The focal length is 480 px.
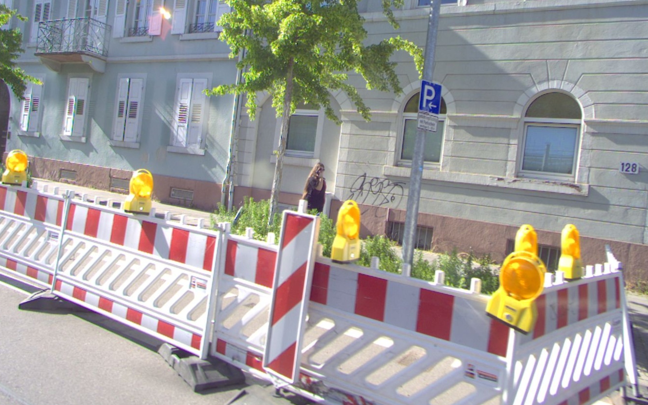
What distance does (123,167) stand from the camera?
15486 mm

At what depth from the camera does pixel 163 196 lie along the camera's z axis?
572 inches

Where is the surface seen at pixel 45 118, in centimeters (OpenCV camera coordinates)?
(-1031, -297, 1757)

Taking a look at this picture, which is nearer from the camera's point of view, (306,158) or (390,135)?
(390,135)

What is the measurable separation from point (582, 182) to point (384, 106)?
439 centimetres

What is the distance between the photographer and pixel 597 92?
9140mm

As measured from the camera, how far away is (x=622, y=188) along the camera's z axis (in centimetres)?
895

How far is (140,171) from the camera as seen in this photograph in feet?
49.6

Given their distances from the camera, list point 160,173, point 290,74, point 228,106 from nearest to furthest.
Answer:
point 290,74 → point 228,106 → point 160,173

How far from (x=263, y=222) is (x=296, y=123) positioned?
5467 millimetres

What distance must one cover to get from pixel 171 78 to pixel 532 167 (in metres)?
10.5

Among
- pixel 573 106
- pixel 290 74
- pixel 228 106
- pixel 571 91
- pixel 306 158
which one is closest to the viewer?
pixel 290 74

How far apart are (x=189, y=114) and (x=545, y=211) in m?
9.82

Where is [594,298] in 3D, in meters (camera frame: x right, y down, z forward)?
(2.02, 0.69, 3.67)

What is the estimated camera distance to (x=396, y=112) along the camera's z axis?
11059 mm

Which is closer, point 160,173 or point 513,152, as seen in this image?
point 513,152

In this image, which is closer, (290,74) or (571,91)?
(290,74)

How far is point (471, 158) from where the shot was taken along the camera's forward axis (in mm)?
10240

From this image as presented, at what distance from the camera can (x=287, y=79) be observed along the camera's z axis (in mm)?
7839

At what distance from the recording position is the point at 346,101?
11.7m

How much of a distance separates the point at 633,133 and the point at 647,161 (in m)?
0.55

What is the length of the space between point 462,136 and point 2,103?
18.7 metres

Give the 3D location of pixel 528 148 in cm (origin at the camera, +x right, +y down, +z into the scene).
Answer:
(421, -107, 1000)
